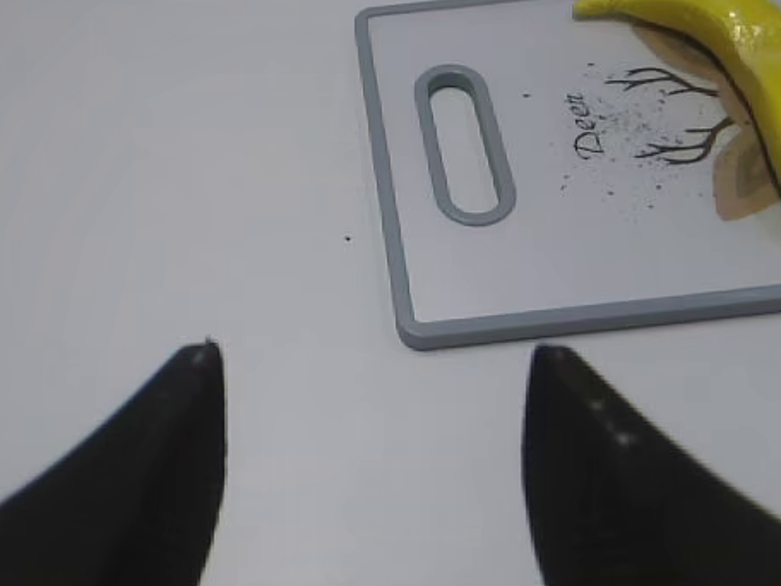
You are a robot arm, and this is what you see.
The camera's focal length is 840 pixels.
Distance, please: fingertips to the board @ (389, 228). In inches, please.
11.6
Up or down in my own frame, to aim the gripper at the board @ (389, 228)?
down
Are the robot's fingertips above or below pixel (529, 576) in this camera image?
above
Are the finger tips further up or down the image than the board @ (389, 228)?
down
